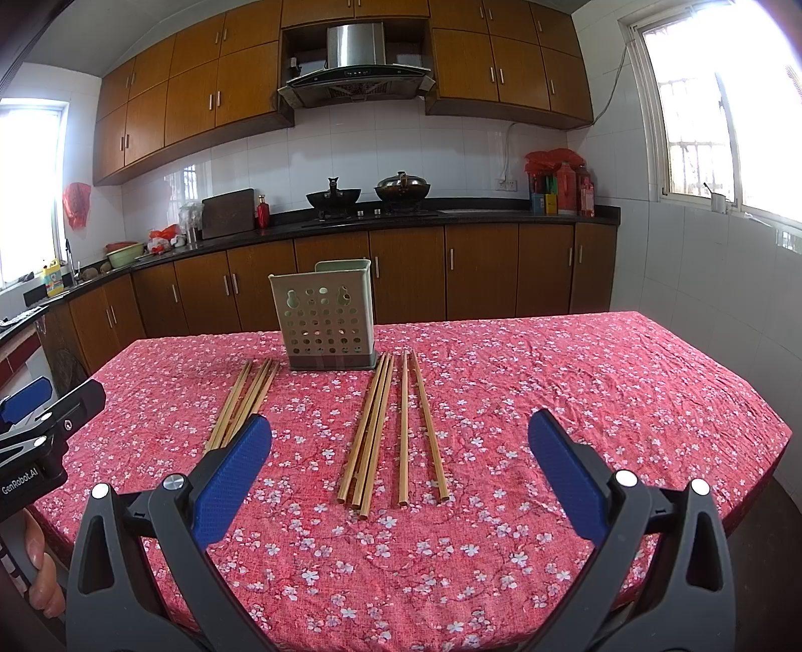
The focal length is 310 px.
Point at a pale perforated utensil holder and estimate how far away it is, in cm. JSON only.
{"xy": [324, 309], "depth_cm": 39.1}
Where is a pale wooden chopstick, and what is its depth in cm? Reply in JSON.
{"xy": [421, 390], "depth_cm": 36.7}
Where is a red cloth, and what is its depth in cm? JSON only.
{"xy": [477, 569], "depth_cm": 16.0}
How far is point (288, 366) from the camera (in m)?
0.44
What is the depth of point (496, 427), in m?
0.30
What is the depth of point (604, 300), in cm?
171.8
